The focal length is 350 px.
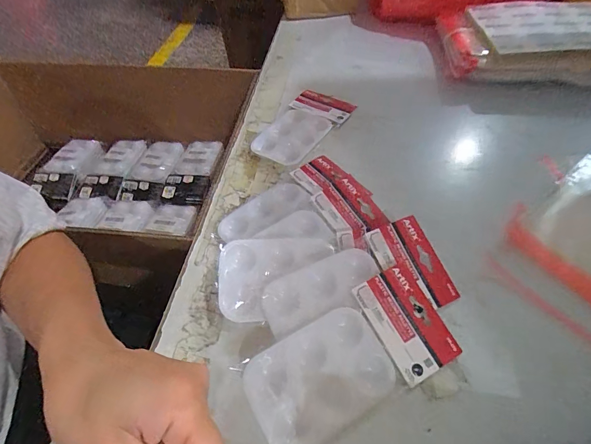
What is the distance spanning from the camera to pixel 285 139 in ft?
1.699

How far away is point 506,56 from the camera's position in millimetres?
555

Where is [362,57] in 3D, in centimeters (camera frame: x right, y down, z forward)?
(13.4, -32.9, 69.1)

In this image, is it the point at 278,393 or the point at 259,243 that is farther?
the point at 259,243

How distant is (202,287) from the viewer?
1.252 feet

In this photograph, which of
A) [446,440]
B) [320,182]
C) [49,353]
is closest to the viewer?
[49,353]

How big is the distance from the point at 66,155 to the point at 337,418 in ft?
2.707

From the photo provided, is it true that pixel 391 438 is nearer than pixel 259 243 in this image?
Yes

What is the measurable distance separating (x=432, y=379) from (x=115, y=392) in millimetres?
264

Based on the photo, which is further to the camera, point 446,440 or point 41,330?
point 446,440

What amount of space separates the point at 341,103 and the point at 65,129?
0.734 metres

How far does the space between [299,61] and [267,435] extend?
0.651 metres

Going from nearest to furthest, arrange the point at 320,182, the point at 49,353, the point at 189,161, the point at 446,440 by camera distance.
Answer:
the point at 49,353 < the point at 446,440 < the point at 320,182 < the point at 189,161

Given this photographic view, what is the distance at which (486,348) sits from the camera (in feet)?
1.106

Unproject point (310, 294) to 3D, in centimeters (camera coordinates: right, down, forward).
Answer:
(1.5, 7.1, 34.1)

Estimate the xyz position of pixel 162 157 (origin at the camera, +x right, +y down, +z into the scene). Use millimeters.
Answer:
(-302, -145, 782)

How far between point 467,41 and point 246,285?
599mm

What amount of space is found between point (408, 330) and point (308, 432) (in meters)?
0.127

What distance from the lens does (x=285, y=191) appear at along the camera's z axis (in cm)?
45.9

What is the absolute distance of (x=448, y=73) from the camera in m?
0.629

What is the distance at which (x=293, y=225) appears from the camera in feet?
1.307

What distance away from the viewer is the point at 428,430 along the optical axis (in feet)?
0.948

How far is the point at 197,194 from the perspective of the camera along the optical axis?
71.9cm
